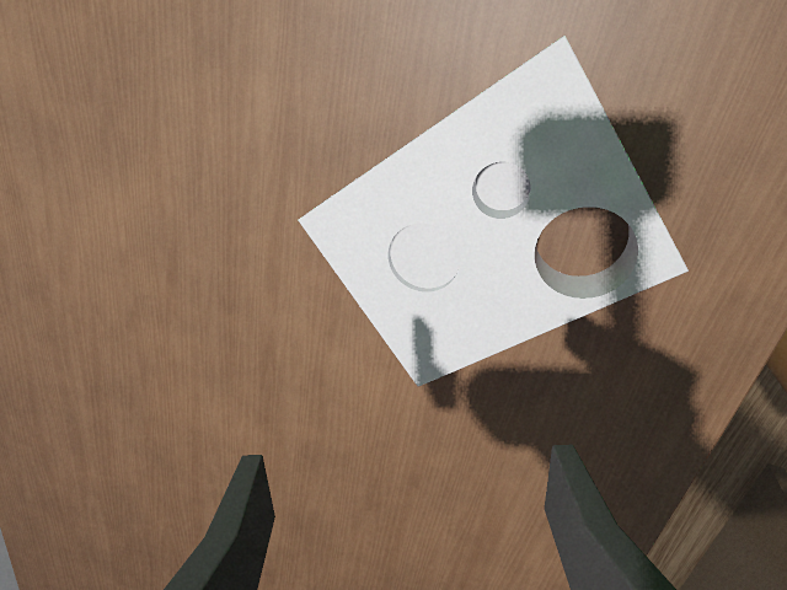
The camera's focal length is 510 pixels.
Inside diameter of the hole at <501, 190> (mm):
31
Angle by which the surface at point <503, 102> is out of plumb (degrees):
90
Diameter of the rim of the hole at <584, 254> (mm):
53
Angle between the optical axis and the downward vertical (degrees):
30
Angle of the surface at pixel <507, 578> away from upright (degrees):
90
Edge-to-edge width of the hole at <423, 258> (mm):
43
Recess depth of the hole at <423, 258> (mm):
6
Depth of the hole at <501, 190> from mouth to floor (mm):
16
